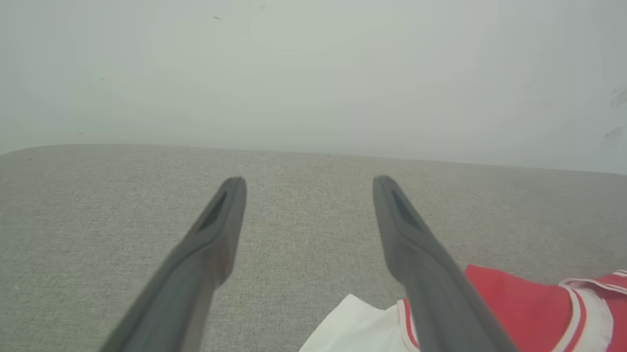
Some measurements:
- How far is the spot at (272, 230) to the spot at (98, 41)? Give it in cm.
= 48.3
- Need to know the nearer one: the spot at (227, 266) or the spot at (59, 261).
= spot at (227, 266)
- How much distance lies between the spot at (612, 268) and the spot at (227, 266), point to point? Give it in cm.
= 40.8
